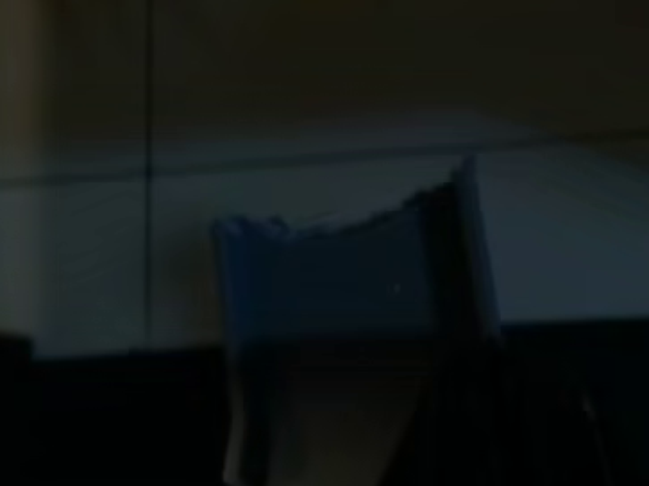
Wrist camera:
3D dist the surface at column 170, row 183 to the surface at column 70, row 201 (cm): 11
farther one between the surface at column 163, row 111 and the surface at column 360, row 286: surface at column 163, row 111
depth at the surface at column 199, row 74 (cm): 79
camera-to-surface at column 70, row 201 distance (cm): 79
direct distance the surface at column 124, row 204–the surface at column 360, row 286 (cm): 68
